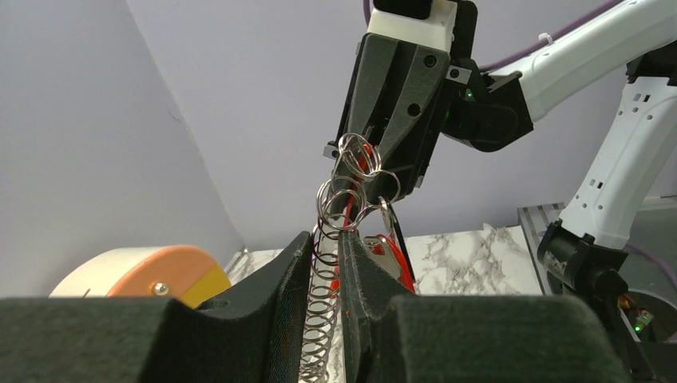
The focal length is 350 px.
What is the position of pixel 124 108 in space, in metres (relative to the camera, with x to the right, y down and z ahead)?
(-0.452, -0.184, 0.715)

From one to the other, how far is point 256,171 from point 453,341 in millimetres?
897

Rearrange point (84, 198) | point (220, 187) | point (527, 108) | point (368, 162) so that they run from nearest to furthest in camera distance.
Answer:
point (368, 162), point (527, 108), point (84, 198), point (220, 187)

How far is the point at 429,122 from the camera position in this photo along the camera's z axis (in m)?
0.232

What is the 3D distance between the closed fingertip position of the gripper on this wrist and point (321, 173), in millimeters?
706

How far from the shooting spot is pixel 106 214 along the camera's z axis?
0.650m

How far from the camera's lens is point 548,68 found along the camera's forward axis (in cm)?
32.2

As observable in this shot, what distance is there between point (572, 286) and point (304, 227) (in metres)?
0.646

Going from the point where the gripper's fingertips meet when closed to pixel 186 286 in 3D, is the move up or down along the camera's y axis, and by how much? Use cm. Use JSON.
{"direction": "down", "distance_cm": 12.5}

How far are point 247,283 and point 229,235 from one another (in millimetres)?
941

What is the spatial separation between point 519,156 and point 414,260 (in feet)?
1.005

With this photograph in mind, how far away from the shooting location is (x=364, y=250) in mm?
118

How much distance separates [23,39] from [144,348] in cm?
77.5

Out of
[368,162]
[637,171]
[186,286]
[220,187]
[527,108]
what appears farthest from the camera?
[220,187]

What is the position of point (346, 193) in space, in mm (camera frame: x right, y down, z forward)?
(2, -1, 185)

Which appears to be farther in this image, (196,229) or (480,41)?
(196,229)

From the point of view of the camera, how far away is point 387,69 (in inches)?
8.53

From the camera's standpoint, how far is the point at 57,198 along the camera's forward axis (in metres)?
0.573

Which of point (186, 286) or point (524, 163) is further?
point (524, 163)

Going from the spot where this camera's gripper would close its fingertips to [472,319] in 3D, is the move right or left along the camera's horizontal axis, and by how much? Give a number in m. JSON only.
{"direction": "right", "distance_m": 0.020}

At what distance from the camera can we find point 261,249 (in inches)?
40.30

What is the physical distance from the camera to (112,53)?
70.6 cm

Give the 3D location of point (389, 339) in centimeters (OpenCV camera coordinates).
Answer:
(0.5, 1.5, 3.7)

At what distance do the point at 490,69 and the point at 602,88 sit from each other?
1.382 feet

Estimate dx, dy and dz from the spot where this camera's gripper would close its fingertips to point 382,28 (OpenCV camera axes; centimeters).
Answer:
(3.3, -12.6, 7.2)

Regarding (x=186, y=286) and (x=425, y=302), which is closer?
(x=425, y=302)

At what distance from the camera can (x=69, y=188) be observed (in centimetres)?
59.3
